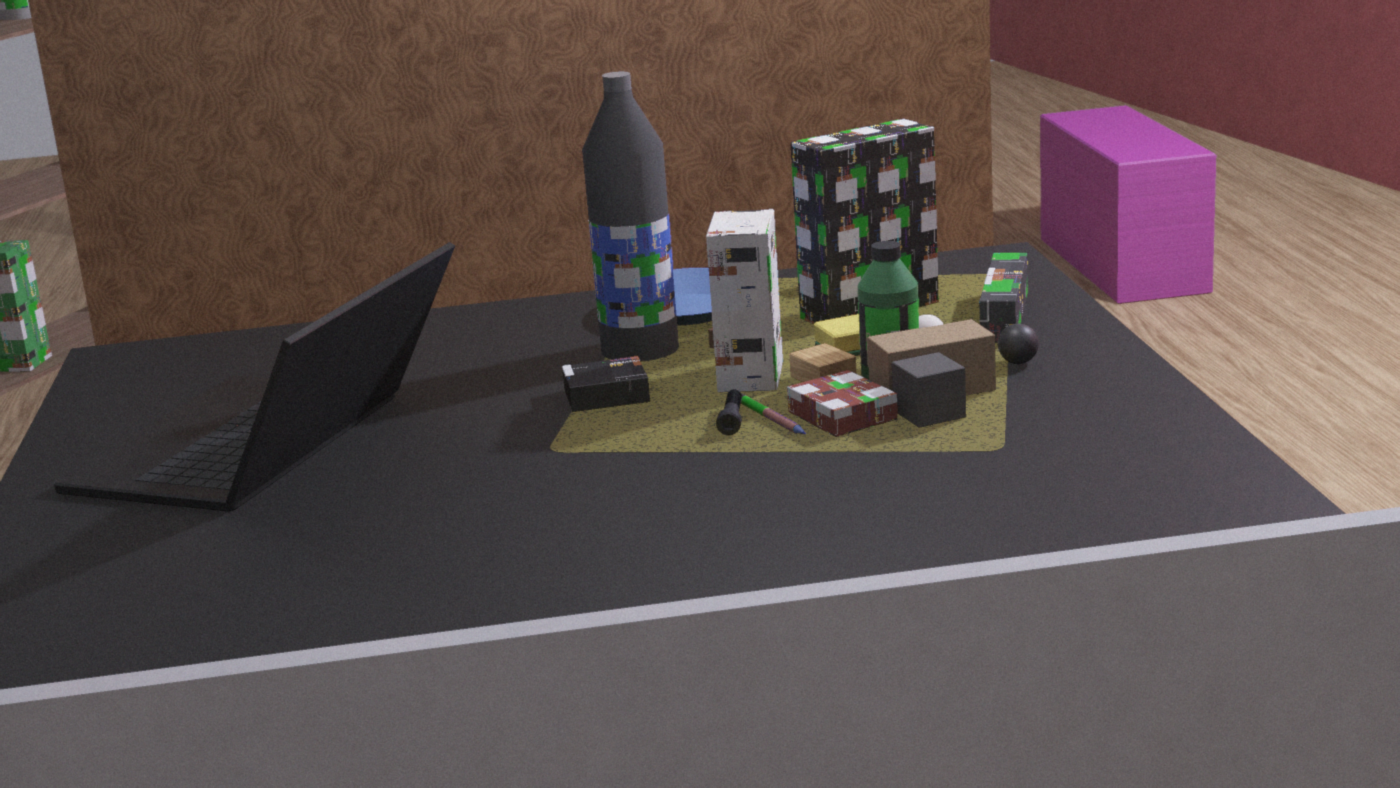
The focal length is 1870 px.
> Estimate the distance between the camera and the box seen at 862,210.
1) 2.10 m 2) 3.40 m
1
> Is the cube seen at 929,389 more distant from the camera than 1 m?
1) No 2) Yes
2
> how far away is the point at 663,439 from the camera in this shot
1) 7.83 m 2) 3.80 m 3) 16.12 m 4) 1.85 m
4
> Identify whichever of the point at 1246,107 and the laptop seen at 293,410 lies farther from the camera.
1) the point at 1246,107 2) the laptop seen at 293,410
1
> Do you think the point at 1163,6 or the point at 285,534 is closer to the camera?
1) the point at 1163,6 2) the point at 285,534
2
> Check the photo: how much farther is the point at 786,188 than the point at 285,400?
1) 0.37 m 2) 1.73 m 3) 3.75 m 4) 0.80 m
4
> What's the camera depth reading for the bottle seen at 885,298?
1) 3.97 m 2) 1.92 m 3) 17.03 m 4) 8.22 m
2
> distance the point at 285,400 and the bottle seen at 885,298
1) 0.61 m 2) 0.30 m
1
